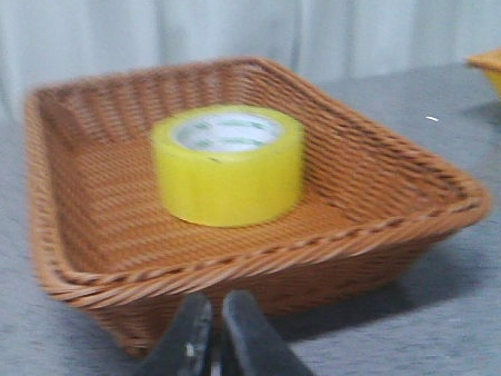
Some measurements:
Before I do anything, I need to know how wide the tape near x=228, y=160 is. Best guess: 0.103 m.
